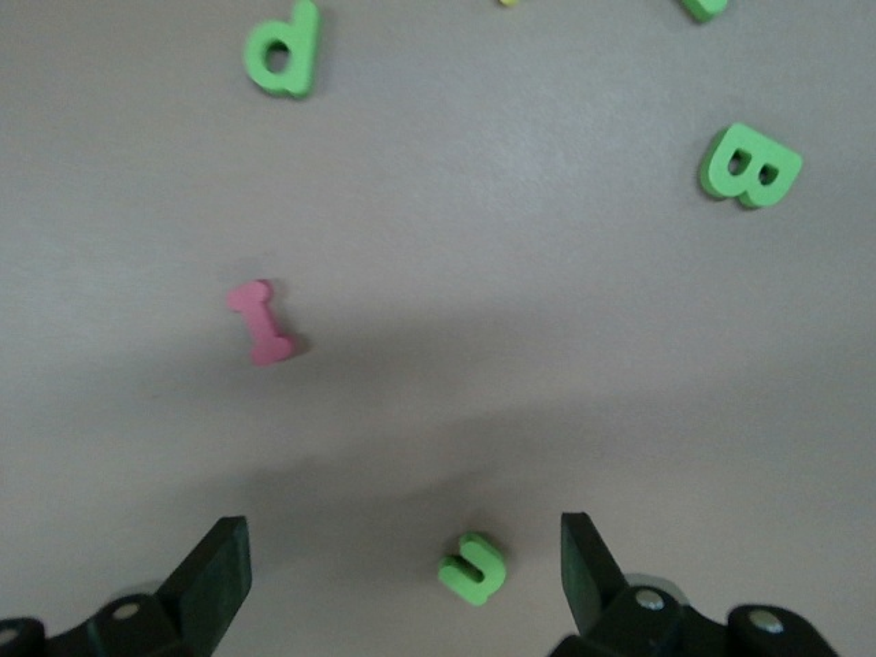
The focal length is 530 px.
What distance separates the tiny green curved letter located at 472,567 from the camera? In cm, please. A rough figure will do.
23 cm
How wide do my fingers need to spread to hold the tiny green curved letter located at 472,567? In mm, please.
27 mm
